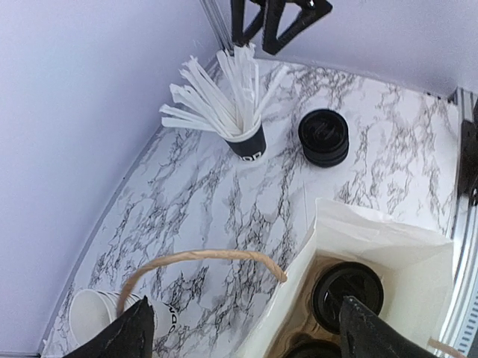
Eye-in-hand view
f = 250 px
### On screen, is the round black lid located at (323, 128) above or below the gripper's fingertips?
The round black lid located at (323, 128) appears above the gripper's fingertips in the camera image.

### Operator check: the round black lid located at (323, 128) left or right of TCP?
Right, I think.

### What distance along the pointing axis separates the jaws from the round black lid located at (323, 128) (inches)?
14.7 inches or so.

